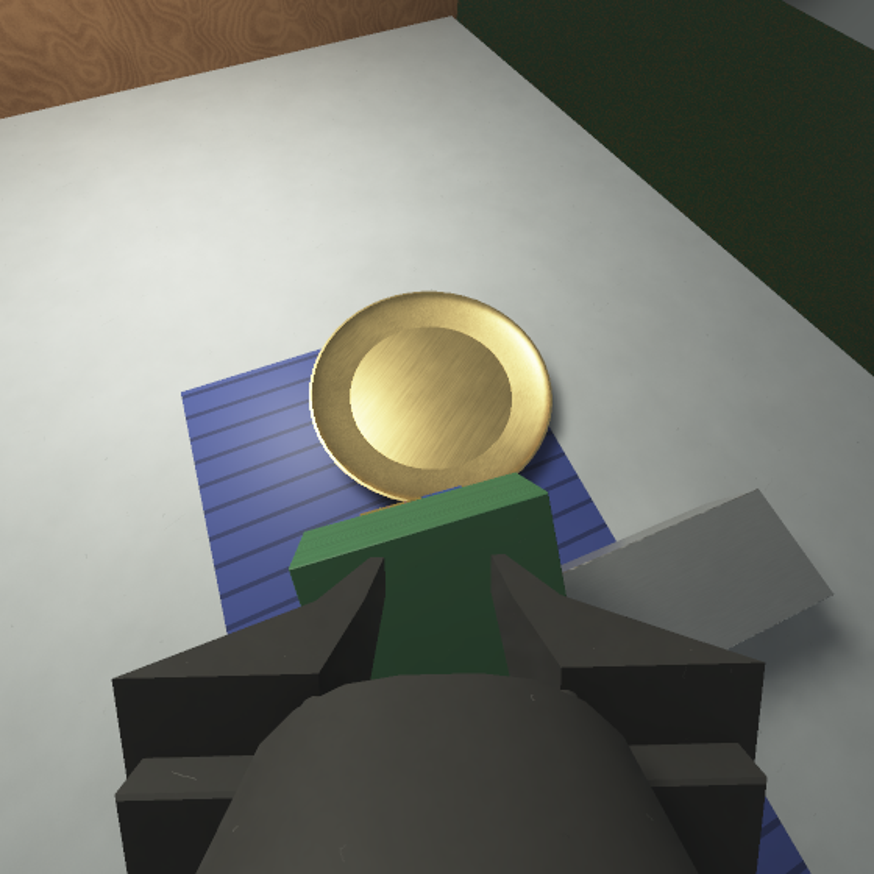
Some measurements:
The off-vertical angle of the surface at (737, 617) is 90 degrees.
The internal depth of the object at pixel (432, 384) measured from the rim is 1.5 centimetres.
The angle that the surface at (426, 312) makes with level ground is 20 degrees.
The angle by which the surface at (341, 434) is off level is 21 degrees.
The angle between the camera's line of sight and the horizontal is 67 degrees.
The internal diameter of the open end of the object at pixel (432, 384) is 23.4 centimetres.
